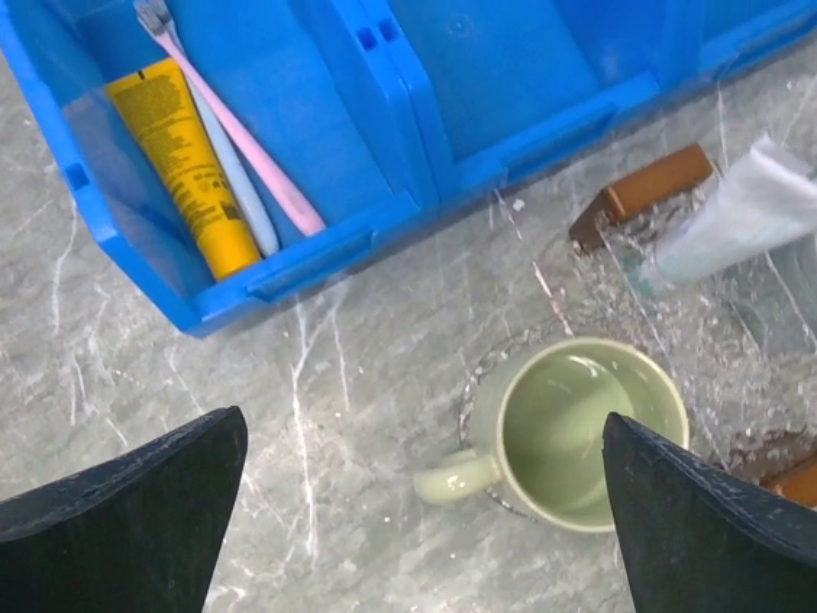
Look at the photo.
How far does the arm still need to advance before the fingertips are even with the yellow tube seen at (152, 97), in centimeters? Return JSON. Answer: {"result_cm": 27.2}
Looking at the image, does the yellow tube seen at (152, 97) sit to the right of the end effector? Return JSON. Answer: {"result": false}
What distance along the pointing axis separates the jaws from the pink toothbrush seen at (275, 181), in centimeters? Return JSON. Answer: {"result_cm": 23.1}
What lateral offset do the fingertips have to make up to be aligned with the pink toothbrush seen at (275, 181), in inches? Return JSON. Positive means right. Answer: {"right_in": -3.9}
